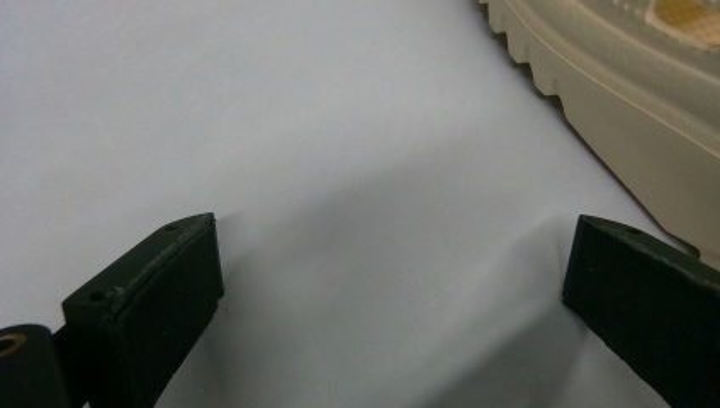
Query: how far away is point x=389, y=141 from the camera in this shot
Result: 124 millimetres
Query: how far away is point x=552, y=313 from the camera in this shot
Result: 90 millimetres
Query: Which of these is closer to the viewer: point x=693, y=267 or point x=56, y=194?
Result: point x=693, y=267
